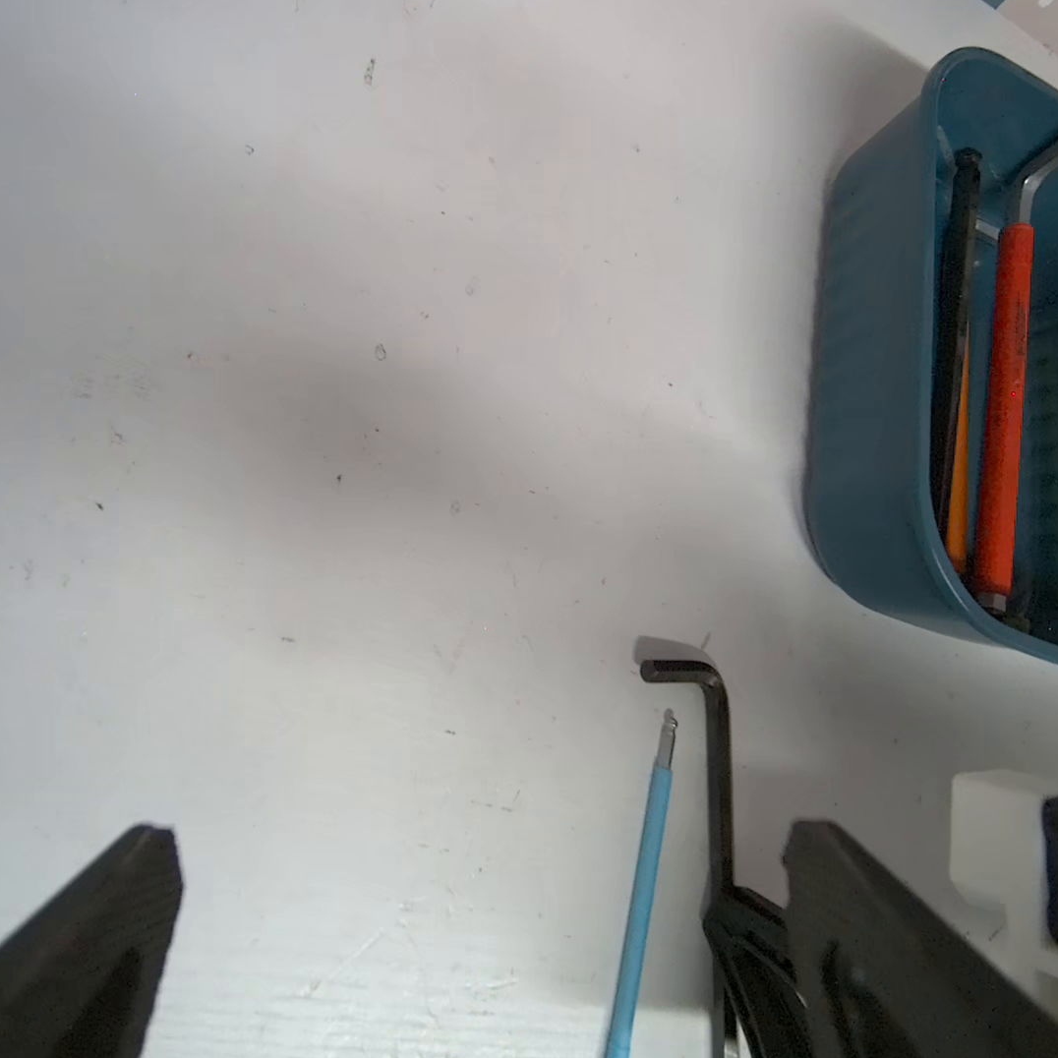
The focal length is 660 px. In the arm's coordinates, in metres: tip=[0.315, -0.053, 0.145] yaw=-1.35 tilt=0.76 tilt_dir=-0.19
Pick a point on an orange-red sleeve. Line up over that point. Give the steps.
Orange-red sleeve: pixel (1003, 410)
Where the gripper would land: (340, 724)
Error right in the image ≈ 0.297 m
Error up in the image ≈ 0.121 m
Image right, in the arm's axes = (cos(yaw), sin(yaw)) = (cos(-1.35), sin(-1.35)) = (0.219, -0.976)
Image up, in the arm's axes = (-sin(yaw), cos(yaw)) = (0.976, 0.219)
Move = error right × image right + error up × image up = 0.297 × (0.219, -0.976) + 0.121 × (0.976, 0.219) = (0.183, -0.263) m
Goal = tip + move = (0.315, -0.053) + (0.183, -0.263) = (0.498, -0.316) m
Distance to move = √(0.183² + (-0.263)²) = 0.320 m
Lined up already (within 0.02 m)? 0.320 ≥ 0.02, so no
